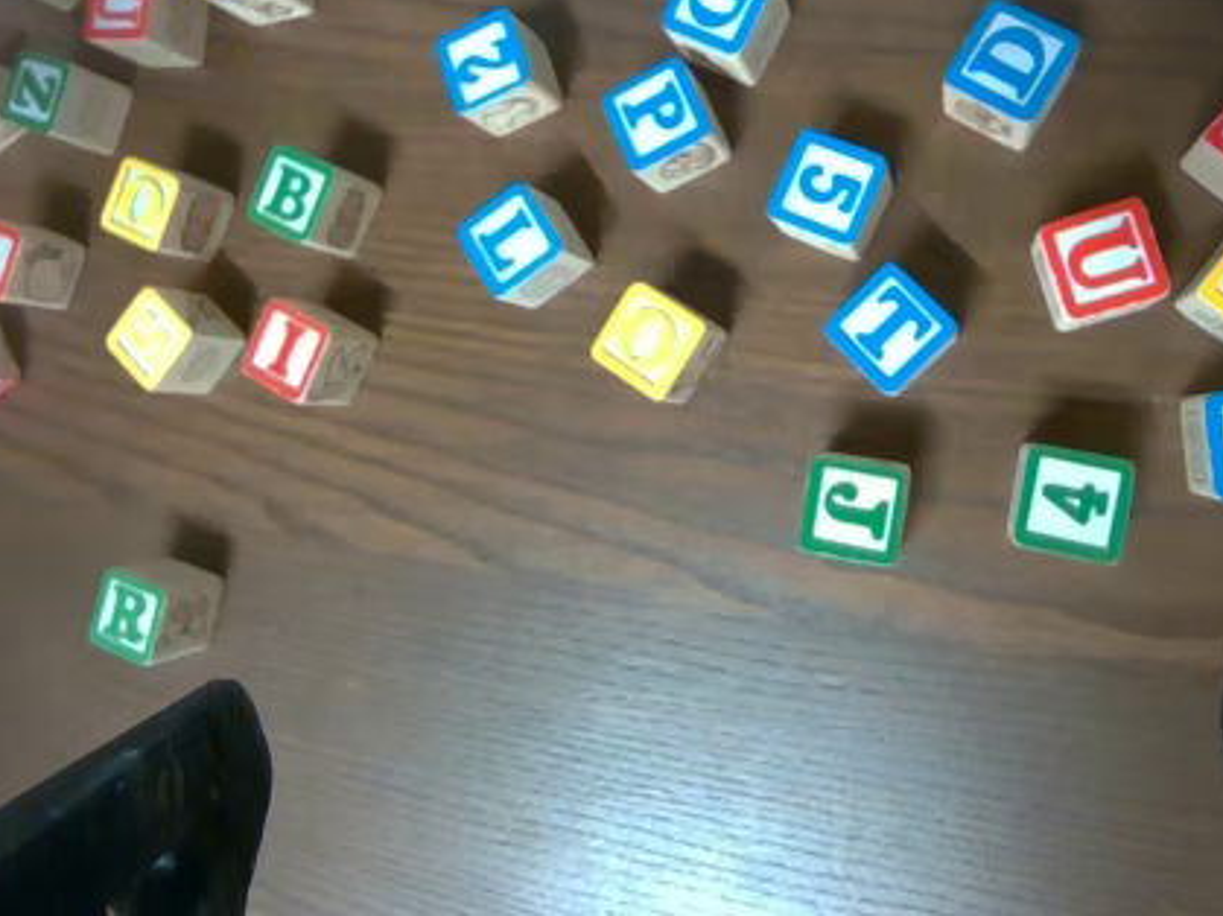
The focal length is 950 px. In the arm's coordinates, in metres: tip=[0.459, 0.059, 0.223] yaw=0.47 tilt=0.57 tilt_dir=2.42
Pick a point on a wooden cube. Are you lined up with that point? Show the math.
Wooden cube: at (159, 596)
Going straight down, the gripper lands at: (868, 565)
Error right in the image ≈ -0.263 m
Error up in the image ≈ -0.019 m
Image right, in the arm's axes = (cos(yaw), sin(yaw)) = (cos(0.47), sin(0.47)) = (0.892, 0.453)
Image up, in the arm's axes = (-sin(yaw), cos(yaw)) = (-0.453, 0.892)
Move = error right * image right + error up * image up = -0.263 * (0.892, 0.453) + (-0.019) * (-0.453, 0.892) = (-0.226, -0.136) m
Target = tip + move = (0.459, 0.059) + (-0.226, -0.136) = (0.233, -0.077) m
Length of the move = sqrt((-0.226)^2 + (-0.136)^2) = 0.264 m
Lined up (within 0.02 m)? 0.264 >= 0.02, so no
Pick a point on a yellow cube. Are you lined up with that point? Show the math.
Yellow cube: at (658, 342)
Going straight down, the gripper lands at: (868, 565)
Error right in the image ≈ -0.067 m
Error up in the image ≈ 0.070 m
Image right, in the arm's axes = (cos(yaw), sin(yaw)) = (cos(0.47), sin(0.47)) = (0.892, 0.453)
Image up, in the arm's axes = (-sin(yaw), cos(yaw)) = (-0.453, 0.892)
Move = error right * image right + error up * image up = -0.067 * (0.892, 0.453) + 0.070 * (-0.453, 0.892) = (-0.091, 0.032) m
Target = tip + move = (0.459, 0.059) + (-0.091, 0.032) = (0.368, 0.091) m
Length of the move = sqrt((-0.091)^2 + 0.032^2) = 0.096 m
Lined up (within 0.02 m)? 0.096 >= 0.02, so no
